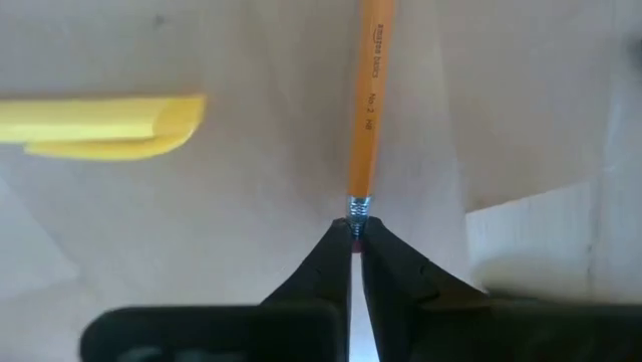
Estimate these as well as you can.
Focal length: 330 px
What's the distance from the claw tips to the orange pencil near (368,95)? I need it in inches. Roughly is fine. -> 2 inches
